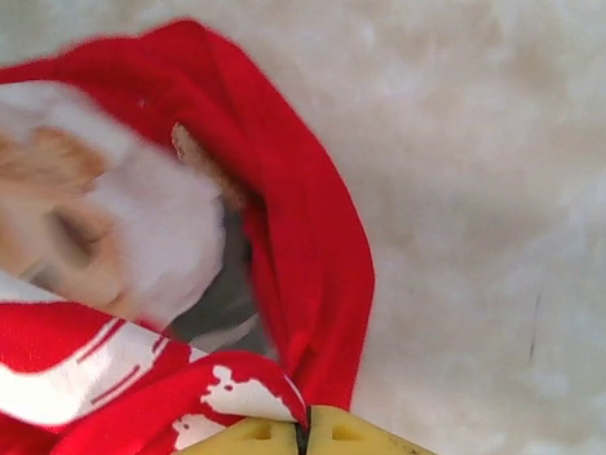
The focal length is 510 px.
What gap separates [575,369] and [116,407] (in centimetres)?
21.7

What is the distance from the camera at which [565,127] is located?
280 millimetres

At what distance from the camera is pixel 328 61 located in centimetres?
32.3

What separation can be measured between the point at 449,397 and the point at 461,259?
69mm

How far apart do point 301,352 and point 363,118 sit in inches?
5.70

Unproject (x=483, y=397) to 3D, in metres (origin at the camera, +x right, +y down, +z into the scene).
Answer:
(0.084, 0.079, 0.233)

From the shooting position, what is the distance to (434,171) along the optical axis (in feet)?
0.93

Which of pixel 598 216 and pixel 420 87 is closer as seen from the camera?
pixel 598 216

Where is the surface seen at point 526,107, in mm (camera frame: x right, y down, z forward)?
(126, -68, 289)

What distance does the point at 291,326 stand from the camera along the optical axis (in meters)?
0.24

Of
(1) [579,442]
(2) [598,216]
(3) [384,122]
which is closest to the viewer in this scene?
(1) [579,442]

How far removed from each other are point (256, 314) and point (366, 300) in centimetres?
5.4

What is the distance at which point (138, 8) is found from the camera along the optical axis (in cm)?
36.8

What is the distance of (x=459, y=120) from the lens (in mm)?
292

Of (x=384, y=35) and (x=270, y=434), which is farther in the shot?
(x=384, y=35)

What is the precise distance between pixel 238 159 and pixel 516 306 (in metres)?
0.16

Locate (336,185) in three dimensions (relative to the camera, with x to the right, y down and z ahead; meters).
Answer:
(0.018, -0.023, 0.277)

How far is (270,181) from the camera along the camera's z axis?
0.27m

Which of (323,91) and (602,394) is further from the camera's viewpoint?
(323,91)

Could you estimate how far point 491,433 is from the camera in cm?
22.6

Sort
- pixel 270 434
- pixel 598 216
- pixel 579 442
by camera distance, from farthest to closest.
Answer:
pixel 598 216 > pixel 579 442 > pixel 270 434

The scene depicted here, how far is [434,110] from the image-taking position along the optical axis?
29.7 cm

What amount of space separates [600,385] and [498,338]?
4.8 cm
